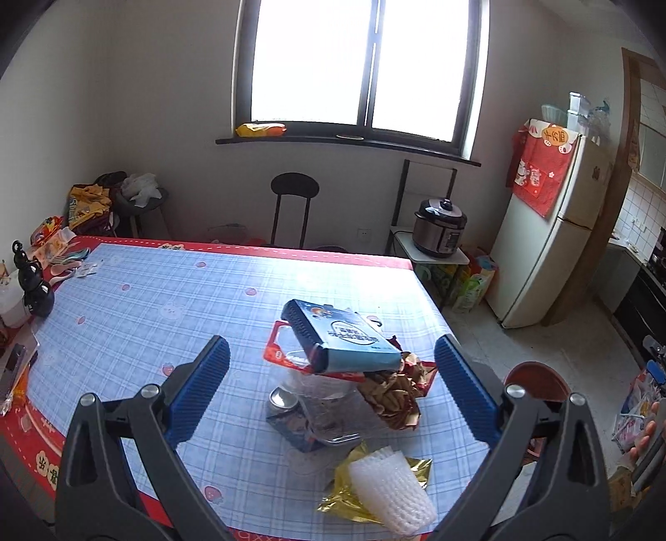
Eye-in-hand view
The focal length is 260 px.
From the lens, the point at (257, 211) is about 142.9 cm away.
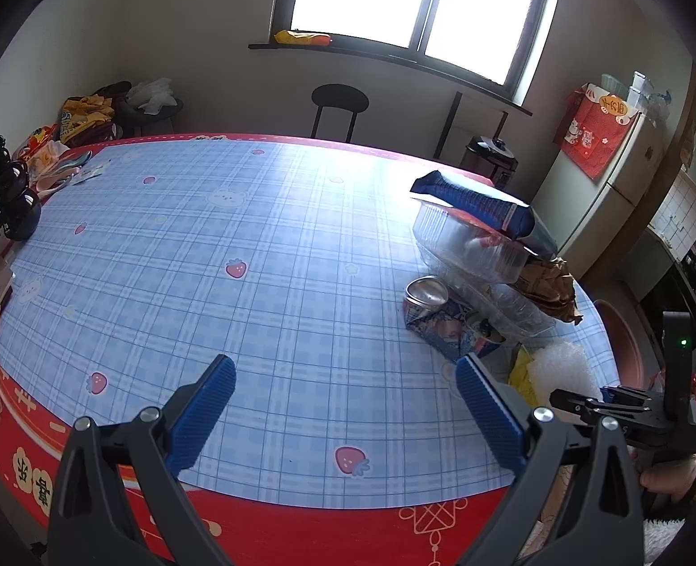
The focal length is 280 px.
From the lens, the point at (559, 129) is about 118.3 cm away.
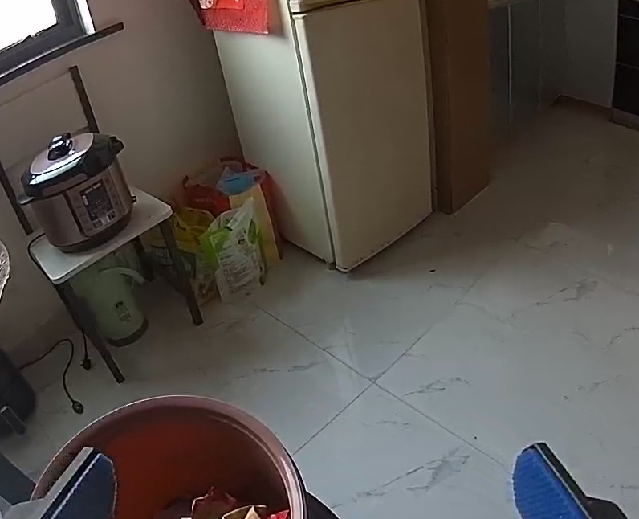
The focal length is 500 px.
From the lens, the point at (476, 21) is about 154.9 cm away.
